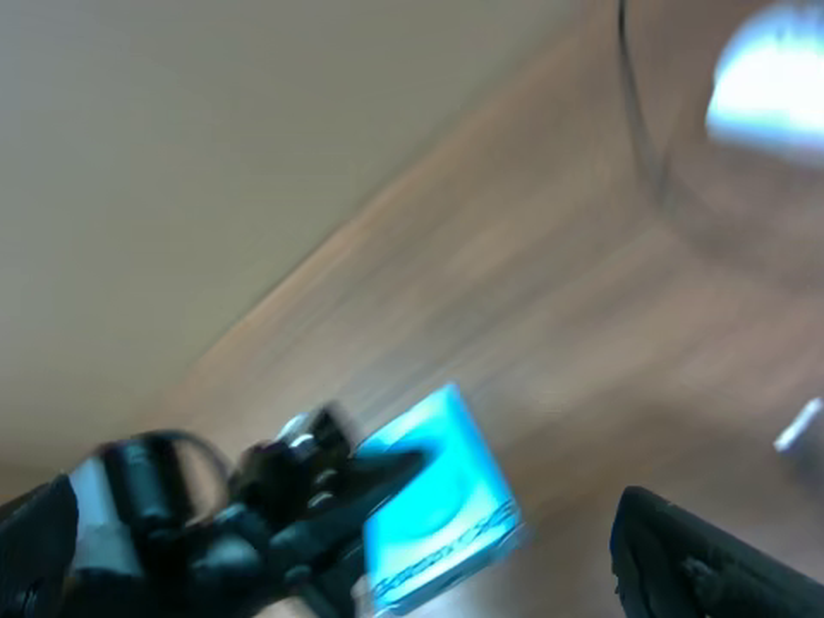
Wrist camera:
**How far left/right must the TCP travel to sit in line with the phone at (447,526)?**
4.5 cm to the right

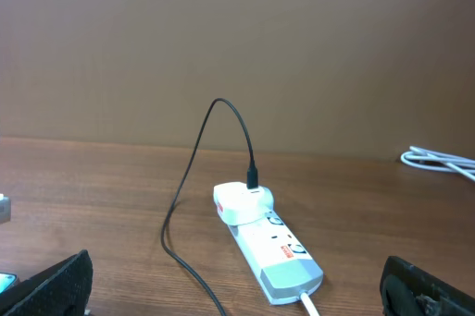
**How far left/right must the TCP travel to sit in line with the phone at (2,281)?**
24.0 cm to the left

